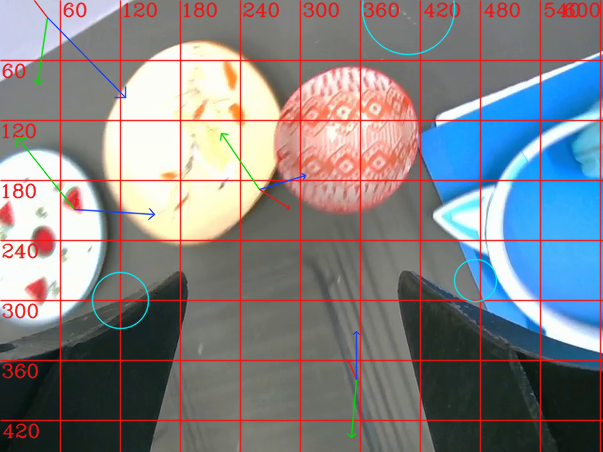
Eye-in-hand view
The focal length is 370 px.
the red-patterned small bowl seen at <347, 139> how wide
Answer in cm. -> 11.7cm
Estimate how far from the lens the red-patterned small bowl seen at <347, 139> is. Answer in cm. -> 34.4cm
